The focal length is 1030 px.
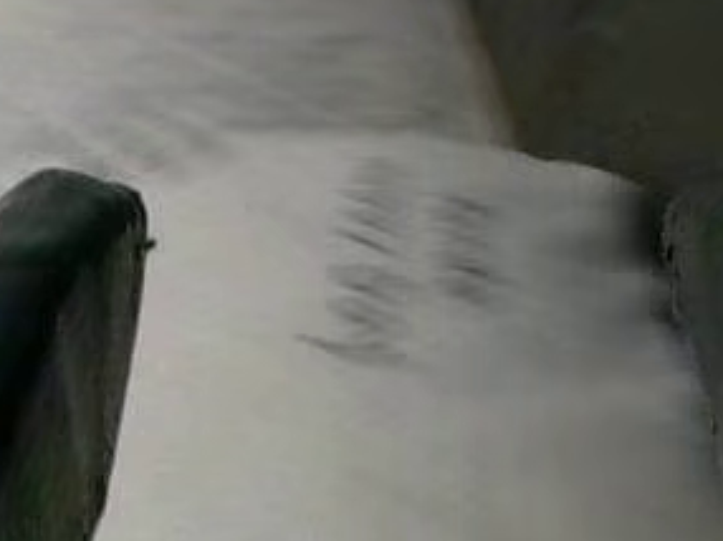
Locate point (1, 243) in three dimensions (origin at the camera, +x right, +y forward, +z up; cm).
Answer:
(-2.8, 7.9, 0.2)

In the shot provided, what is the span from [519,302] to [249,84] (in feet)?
1.89

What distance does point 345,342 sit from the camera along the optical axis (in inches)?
14.89

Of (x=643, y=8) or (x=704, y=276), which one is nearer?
(x=704, y=276)

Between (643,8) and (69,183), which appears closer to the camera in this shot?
(69,183)

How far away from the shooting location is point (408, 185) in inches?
18.87

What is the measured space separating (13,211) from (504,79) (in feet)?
2.61

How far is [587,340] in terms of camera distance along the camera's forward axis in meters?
0.40

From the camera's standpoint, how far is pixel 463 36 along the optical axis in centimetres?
102.7

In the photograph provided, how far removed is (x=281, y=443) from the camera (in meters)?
0.34

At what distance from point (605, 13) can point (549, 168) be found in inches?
4.86

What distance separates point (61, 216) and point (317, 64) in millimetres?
908

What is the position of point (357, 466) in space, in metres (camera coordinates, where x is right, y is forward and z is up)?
(-0.001, 0.328, -0.060)

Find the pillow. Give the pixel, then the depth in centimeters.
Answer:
(380, 428), 34.1 centimeters

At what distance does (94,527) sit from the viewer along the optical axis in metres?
0.09

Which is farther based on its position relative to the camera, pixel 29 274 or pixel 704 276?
pixel 704 276

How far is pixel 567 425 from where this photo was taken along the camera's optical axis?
0.35m

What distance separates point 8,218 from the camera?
0.274 ft
